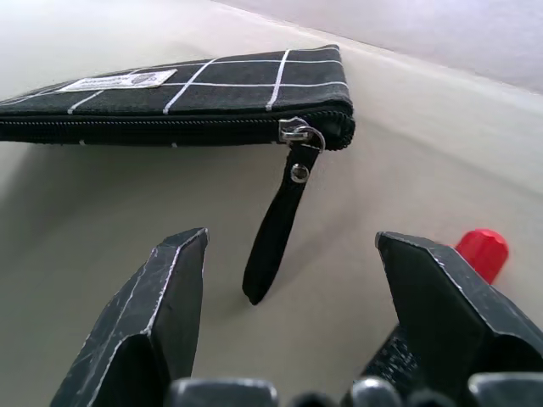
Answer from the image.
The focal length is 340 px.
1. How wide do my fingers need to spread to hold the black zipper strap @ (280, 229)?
0.011m.
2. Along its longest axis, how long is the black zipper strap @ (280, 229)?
0.064m.
